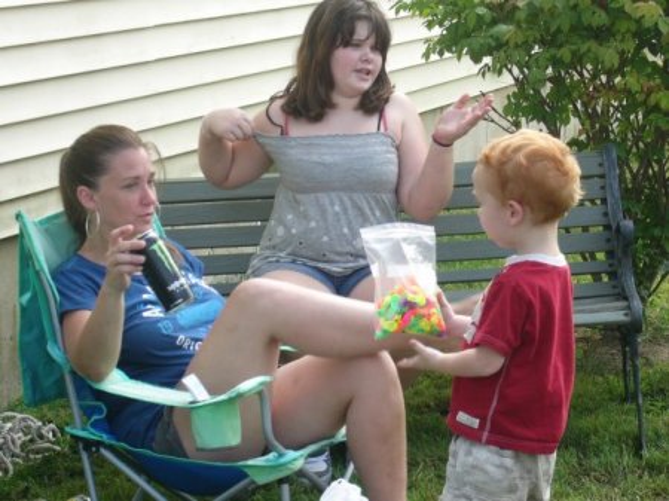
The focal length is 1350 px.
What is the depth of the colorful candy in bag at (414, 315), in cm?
308.0
